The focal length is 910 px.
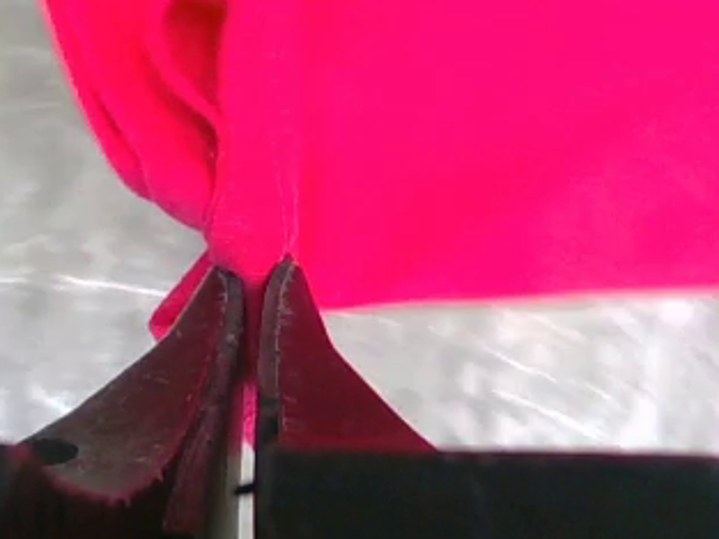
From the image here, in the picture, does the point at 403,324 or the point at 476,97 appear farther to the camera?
the point at 403,324

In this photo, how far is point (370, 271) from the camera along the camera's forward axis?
0.229m

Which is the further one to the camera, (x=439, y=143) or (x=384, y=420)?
(x=439, y=143)

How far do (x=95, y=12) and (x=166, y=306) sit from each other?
8.0 cm

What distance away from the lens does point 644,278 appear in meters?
0.246

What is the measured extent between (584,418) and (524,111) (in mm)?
95

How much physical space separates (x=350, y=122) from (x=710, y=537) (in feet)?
0.612

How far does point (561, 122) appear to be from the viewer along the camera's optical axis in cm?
22.5

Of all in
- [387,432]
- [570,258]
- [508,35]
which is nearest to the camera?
[387,432]

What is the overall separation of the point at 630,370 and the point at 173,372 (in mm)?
192

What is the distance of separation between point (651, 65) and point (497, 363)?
89 millimetres

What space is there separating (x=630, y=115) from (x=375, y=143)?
0.065m

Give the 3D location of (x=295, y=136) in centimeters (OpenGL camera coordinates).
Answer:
(-1.5, 3.1, -20.7)

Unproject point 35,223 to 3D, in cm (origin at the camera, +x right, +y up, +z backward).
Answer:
(-8.1, 1.1, -22.1)

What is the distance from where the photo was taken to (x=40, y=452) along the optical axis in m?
0.075

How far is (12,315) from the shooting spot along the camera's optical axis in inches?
9.06

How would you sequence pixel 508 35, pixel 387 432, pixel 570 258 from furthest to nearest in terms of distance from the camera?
1. pixel 570 258
2. pixel 508 35
3. pixel 387 432

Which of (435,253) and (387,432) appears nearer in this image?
(387,432)

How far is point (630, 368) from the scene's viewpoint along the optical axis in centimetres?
26.2

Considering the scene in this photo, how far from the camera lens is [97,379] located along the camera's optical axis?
240 millimetres

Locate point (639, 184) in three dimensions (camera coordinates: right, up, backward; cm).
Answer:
(7.1, 2.2, -23.5)

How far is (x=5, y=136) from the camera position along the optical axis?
0.212 metres

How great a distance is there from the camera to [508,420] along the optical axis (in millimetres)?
263
